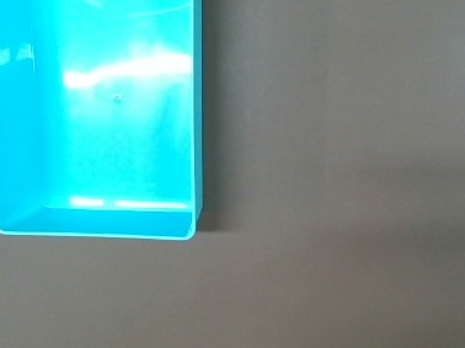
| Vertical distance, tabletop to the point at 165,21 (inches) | 0.0 |
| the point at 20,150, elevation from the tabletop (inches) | 1.6 |
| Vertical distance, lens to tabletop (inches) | 24.9 |
